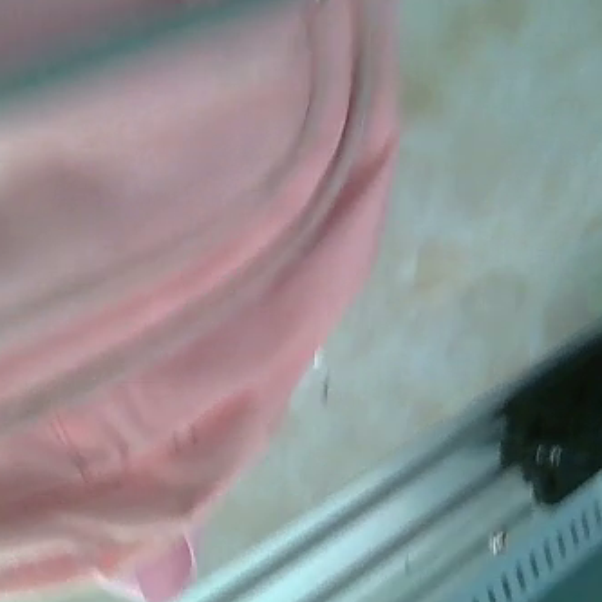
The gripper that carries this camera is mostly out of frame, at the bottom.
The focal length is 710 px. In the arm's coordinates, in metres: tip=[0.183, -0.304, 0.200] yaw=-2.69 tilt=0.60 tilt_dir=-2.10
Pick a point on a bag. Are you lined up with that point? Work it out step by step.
Bag: pixel (9, 250)
Spot straight below the gripper: (82, 401)
Offset right in the picture: about -0.020 m
Offset up in the picture: about 0.042 m
Picture right, in the arm's axes = (cos(yaw), sin(yaw)) = (cos(-2.69), sin(-2.69)) = (-0.900, -0.436)
Picture up, in the arm's axes = (-sin(yaw), cos(yaw)) = (0.436, -0.900)
Move = offset right * picture right + offset up * picture up = -0.020 * (-0.900, -0.436) + 0.042 * (0.436, -0.900) = (0.036, -0.029) m
New position = tip + move = (0.183, -0.304) + (0.036, -0.029) = (0.219, -0.333) m
Distance to move = sqrt(0.036^2 + (-0.029)^2) = 0.046 m
Lined up (within 0.02 m)? 0.046 >= 0.02, so no
